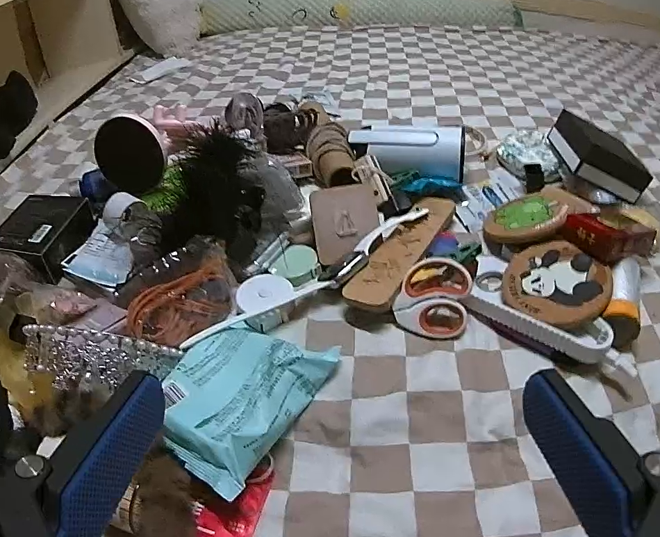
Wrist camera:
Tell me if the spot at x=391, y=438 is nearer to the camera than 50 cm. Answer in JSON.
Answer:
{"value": true}
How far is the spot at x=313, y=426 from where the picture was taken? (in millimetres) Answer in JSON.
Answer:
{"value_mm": 281}
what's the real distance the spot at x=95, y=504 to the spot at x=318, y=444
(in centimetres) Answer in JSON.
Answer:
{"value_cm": 21.7}
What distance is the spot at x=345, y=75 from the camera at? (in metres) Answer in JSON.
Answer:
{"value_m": 0.755}
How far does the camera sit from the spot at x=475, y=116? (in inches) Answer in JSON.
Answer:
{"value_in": 23.4}
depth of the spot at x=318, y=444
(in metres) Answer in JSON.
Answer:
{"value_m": 0.271}
